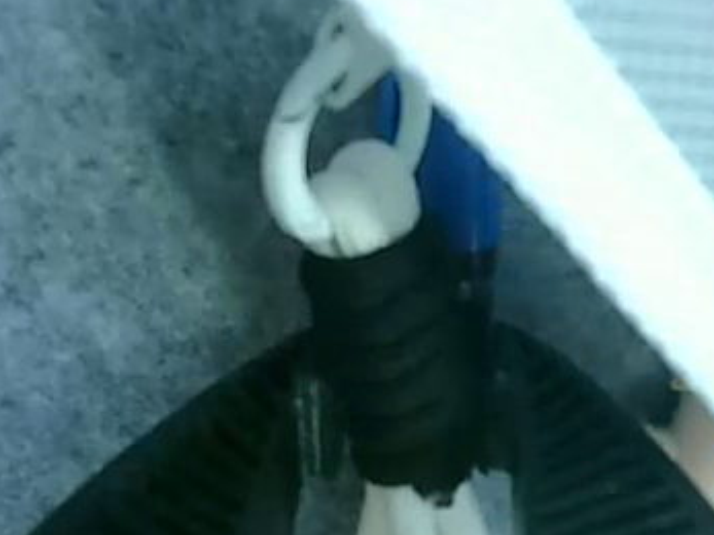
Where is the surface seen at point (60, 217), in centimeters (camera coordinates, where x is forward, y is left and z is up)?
(12.4, 3.9, 0.7)

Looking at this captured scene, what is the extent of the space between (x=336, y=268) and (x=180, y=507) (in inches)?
1.17

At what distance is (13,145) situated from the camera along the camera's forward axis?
0.394 ft

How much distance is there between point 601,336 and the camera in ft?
0.416

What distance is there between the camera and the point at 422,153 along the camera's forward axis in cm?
10.7

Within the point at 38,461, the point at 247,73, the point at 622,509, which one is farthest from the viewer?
the point at 38,461

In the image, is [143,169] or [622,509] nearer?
[622,509]

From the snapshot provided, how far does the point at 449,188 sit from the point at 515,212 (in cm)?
1.6

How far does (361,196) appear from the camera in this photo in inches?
4.08

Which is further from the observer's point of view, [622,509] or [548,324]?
[548,324]

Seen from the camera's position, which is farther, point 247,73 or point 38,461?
point 38,461

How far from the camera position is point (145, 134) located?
11.8cm

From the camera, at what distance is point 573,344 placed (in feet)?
0.420

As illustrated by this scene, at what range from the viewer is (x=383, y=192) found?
10.4cm

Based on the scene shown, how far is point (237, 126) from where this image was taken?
0.117m

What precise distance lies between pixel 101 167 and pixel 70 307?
21mm

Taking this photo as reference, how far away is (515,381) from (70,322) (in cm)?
6.1

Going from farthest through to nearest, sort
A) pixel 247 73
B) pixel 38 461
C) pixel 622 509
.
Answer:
pixel 38 461, pixel 247 73, pixel 622 509

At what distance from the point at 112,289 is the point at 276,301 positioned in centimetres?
2.2

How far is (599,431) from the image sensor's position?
0.104 m

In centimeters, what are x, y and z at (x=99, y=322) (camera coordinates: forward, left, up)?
(13.0, 3.5, -0.7)

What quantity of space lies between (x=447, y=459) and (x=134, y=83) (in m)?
0.060

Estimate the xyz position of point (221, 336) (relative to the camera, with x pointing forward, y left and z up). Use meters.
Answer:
(0.130, 0.019, -0.009)
